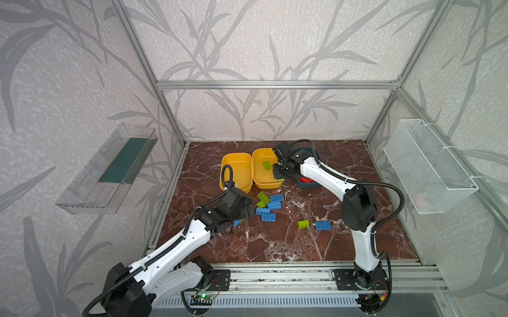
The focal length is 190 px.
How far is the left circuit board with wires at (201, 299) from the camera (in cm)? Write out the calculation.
Edge pixels: (190, 299), (212, 299)
Physical size ≈ 8.2 cm
Apparent size = 212 − 190 = 22 px
Depth = focal length × physical size ÷ apparent size = 190 × 8.2 ÷ 22 = 70.8 cm
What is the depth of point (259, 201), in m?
0.954
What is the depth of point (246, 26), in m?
0.788
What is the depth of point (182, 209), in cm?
94.0
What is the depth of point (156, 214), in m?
0.979
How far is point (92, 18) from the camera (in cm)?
63.6
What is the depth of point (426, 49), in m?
0.817
